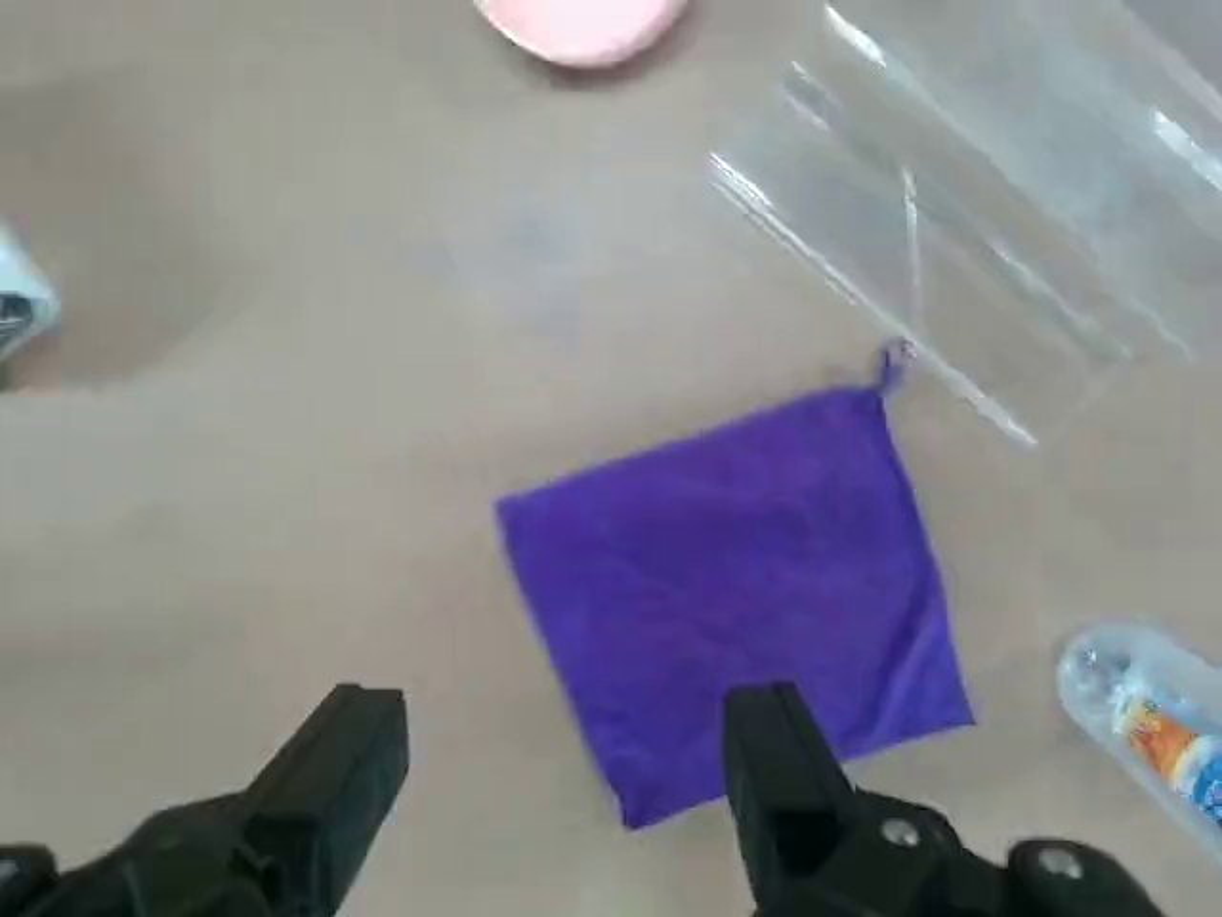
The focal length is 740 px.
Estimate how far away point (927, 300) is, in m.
0.496
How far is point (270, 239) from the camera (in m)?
0.507
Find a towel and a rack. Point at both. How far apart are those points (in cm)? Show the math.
Towel: pixel (736, 583), depth ≈ 54.3 cm
Rack: pixel (974, 213), depth ≈ 48.2 cm
Gap in the image plane ≈ 29.3 cm
Depth gap = 54.3 - 48.2 = 6.1 cm
Distance = √(gap in the image plane² + depth gap²) = √(29.3² + 6.1²) = 29.9 cm
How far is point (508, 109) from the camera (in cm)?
48.2
